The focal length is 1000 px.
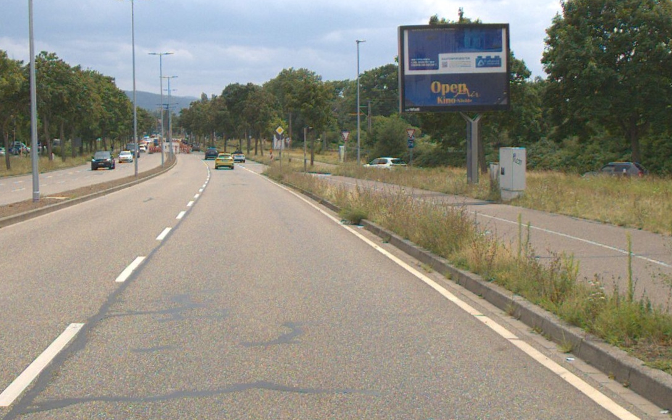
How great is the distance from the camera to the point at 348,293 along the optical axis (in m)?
10.9

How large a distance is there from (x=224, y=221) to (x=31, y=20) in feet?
30.2

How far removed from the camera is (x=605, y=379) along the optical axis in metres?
7.12

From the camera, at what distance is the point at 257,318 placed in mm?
9176

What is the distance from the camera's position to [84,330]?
27.2 ft

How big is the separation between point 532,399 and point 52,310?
16.1ft

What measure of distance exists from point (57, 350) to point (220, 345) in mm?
1259

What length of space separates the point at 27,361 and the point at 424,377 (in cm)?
283

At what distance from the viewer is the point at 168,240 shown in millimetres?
16899

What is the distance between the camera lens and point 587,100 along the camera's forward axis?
6135 centimetres

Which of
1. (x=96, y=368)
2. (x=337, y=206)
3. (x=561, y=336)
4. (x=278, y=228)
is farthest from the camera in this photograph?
(x=337, y=206)

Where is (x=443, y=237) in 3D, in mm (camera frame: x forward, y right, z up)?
(14345, 1513, -362)

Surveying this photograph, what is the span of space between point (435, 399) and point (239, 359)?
5.53 feet

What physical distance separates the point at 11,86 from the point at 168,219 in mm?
57421

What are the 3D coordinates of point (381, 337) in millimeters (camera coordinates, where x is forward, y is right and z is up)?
(8496, 374, -1012)

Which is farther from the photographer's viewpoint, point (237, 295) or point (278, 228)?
point (278, 228)

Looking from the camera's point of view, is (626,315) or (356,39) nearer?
(626,315)

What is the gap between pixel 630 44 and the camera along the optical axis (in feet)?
199

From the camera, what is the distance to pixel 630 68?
6039 cm

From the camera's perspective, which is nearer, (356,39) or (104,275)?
(104,275)

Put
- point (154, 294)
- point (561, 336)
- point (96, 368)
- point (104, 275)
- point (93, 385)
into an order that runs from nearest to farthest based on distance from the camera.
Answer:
point (93, 385) → point (96, 368) → point (561, 336) → point (154, 294) → point (104, 275)

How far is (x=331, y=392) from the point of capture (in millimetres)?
6425

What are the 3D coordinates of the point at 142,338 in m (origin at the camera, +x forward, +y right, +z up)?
(8.19, -1.59, -1.01)
